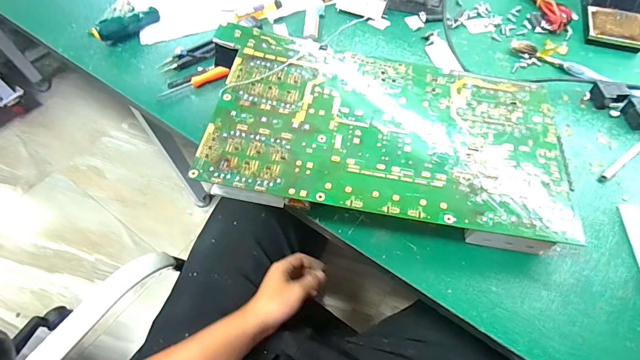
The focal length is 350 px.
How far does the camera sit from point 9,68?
1.497 meters

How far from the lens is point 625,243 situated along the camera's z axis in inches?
12.46

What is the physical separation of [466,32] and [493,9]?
7.2cm

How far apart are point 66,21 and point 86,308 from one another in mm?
412

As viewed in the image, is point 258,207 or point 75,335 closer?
point 75,335

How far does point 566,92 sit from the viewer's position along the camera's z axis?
16.68 inches

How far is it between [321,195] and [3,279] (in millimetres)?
1342

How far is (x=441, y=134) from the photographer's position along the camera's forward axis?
34.2 cm

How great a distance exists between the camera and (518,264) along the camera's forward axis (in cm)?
30.8

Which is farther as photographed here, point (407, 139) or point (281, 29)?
point (281, 29)

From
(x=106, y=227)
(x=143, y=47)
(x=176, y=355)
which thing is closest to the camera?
(x=176, y=355)

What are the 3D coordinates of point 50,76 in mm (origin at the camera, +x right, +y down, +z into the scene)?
(-1207, -460, 1609)

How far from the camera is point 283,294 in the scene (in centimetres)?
46.1

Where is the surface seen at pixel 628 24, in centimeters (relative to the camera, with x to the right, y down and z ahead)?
(42.4, -21.3, 46.8)

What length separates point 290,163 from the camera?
1.034 ft

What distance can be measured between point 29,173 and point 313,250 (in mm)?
1139

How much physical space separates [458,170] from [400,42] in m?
0.248

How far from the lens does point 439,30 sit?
19.05 inches

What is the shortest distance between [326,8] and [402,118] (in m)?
0.268

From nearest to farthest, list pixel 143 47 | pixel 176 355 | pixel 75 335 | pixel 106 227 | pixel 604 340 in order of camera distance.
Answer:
pixel 604 340
pixel 176 355
pixel 75 335
pixel 143 47
pixel 106 227

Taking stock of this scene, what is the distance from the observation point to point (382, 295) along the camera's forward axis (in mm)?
1062

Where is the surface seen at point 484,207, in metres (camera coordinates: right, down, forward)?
(0.145, 0.024, 0.300)
